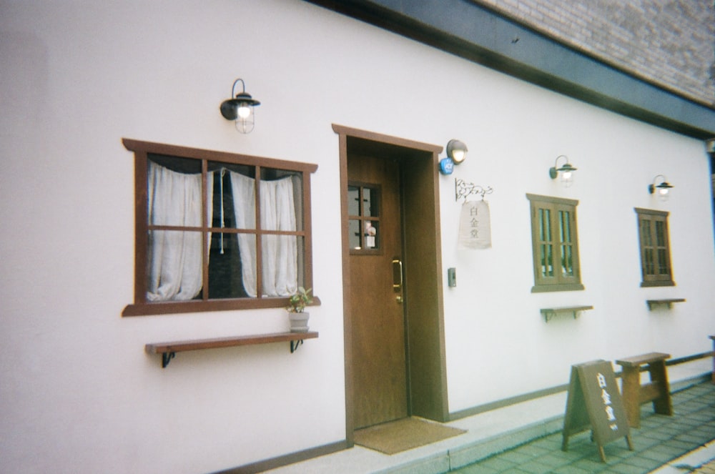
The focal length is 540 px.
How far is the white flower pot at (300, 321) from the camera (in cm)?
459.8
